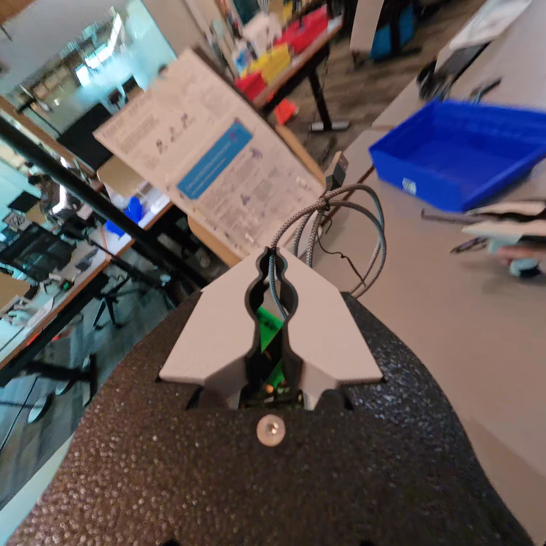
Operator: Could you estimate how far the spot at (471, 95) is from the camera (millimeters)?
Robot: approximately 694 mm
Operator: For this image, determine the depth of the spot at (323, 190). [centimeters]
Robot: approximately 60.4 cm
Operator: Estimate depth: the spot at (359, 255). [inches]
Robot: approximately 22.9 in
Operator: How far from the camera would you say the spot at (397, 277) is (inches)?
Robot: approximately 19.8 in
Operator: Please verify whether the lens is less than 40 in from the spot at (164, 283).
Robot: no
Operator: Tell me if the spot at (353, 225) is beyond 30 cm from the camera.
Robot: yes
